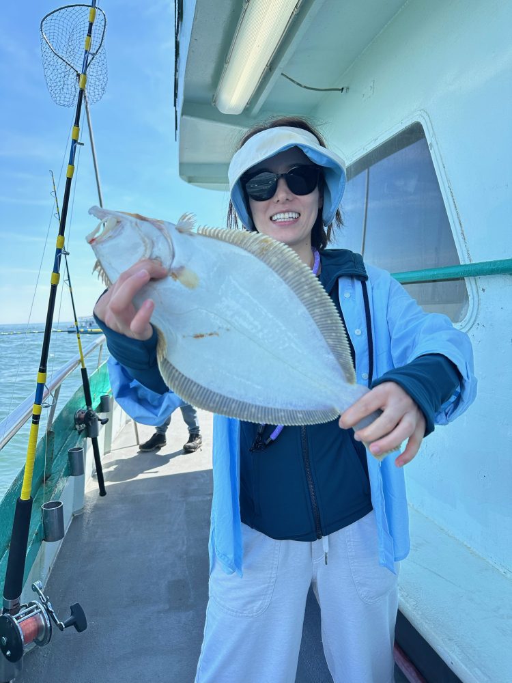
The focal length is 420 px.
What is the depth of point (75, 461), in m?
3.11
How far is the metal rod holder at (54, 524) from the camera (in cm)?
243.6
